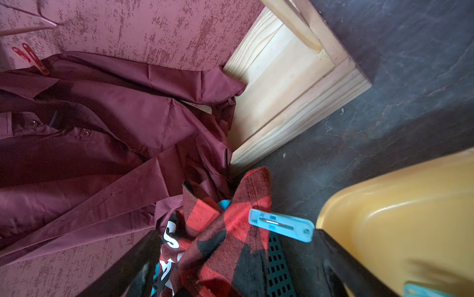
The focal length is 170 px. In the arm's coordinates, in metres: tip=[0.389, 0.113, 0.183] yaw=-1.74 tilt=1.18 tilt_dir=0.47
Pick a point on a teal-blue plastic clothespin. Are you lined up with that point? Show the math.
Teal-blue plastic clothespin: pixel (259, 218)
Going straight down, the gripper lands at: (344, 230)
Error right in the picture ≈ -0.024 m
Error up in the picture ≈ 0.011 m
Picture right, in the arm's axes = (cos(yaw), sin(yaw)) = (cos(-1.74), sin(-1.74)) = (-0.168, -0.986)
Picture up, in the arm's axes = (-sin(yaw), cos(yaw)) = (0.986, -0.168)
Move = error right × picture right + error up × picture up = -0.024 × (-0.168, -0.986) + 0.011 × (0.986, -0.168) = (0.015, 0.022) m
Goal = tip + move = (0.389, 0.113) + (0.015, 0.022) = (0.404, 0.135) m
Distance to move = √(0.015² + 0.022²) = 0.027 m
Lined up (within 0.02 m)? 0.027 ≥ 0.02, so no
